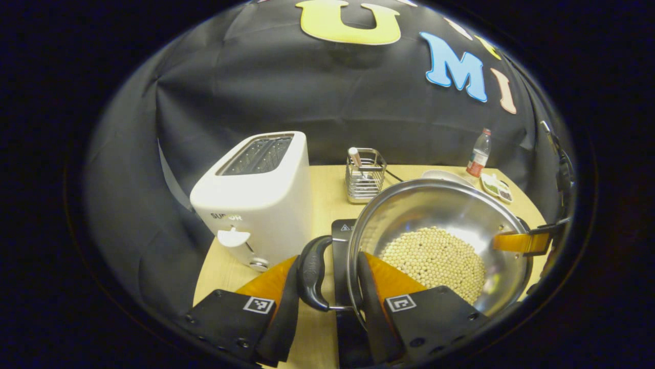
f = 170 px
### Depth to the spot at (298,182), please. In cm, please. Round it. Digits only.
19

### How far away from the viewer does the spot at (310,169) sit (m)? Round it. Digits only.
0.50

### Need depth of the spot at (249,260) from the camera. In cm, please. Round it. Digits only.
19

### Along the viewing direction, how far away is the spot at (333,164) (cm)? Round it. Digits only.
52

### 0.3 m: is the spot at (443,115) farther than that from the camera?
yes

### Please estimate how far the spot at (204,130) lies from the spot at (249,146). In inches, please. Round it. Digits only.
12

